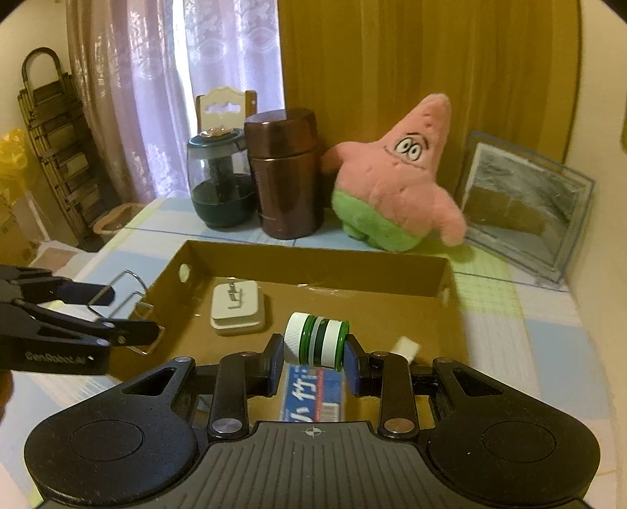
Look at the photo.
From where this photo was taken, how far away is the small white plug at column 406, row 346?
Roughly 24.9 cm from the viewpoint.
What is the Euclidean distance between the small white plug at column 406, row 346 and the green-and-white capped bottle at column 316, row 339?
15.2 cm or so.
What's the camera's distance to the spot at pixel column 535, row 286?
34.9 cm or so.
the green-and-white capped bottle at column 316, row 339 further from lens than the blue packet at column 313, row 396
nope
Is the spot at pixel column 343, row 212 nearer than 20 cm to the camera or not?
nope
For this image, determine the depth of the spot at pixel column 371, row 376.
It's 9.2 cm away.
